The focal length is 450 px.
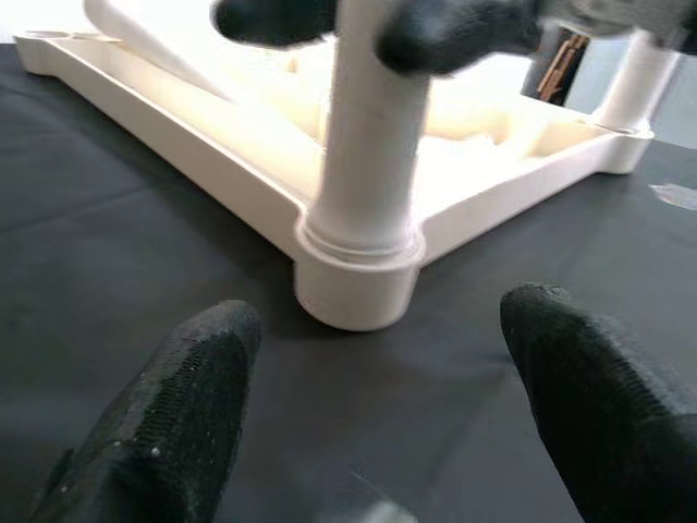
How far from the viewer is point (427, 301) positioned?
22.7 centimetres

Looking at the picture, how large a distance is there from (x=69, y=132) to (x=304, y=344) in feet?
0.96

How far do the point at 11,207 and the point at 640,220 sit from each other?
0.44 metres

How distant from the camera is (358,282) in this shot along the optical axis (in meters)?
0.19

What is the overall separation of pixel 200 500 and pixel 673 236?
377 mm

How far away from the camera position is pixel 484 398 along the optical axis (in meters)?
0.18

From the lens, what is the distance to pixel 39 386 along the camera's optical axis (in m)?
0.16

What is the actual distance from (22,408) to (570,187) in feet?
1.31

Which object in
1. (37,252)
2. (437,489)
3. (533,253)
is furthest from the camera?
(533,253)

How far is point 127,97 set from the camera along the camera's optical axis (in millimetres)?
317

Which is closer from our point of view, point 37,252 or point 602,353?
point 602,353

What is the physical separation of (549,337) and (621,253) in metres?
0.26

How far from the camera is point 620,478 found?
6.4cm

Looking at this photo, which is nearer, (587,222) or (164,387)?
(164,387)

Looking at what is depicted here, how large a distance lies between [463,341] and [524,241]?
0.12m

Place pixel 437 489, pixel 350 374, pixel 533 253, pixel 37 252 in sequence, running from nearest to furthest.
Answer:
pixel 437 489 < pixel 350 374 < pixel 37 252 < pixel 533 253

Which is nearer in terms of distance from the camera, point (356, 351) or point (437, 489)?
point (437, 489)

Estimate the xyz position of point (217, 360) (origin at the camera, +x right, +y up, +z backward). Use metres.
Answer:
(-0.023, -0.017, -0.076)

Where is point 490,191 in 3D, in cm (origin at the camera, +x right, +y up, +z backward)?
(8.0, 4.1, -25.6)

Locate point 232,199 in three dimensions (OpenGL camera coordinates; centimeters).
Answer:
(-7.0, 3.7, -26.1)

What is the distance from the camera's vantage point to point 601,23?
0.23m

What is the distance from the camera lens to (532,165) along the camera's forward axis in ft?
0.96

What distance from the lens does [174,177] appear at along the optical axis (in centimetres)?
30.4
